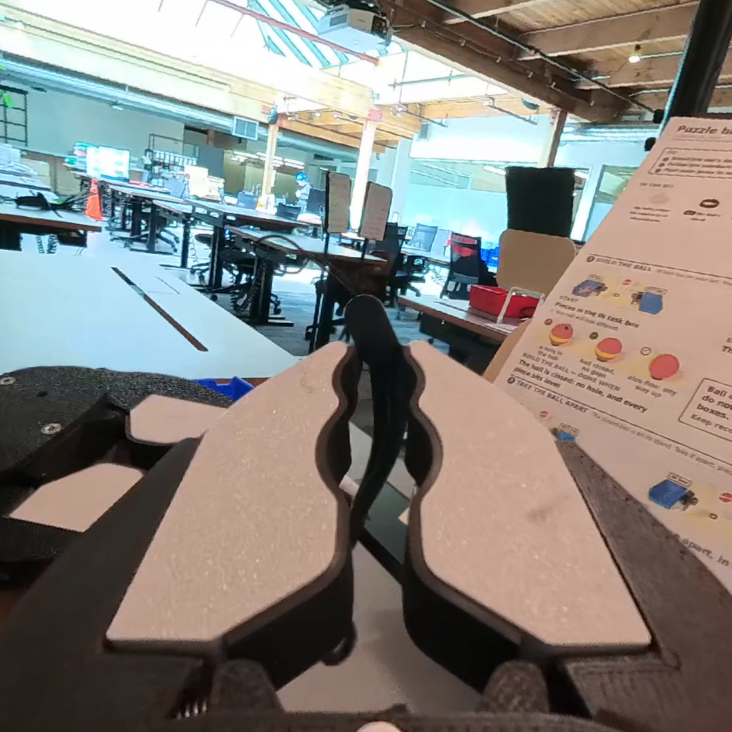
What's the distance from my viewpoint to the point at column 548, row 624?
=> Roughly 2.5in
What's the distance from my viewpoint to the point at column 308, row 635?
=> Roughly 2.8in
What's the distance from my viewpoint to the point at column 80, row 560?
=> Roughly 2.9in
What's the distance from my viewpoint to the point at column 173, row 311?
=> Roughly 50.2in
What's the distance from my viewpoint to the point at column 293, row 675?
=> Roughly 2.9in
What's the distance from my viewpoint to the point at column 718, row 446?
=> Roughly 12.9in
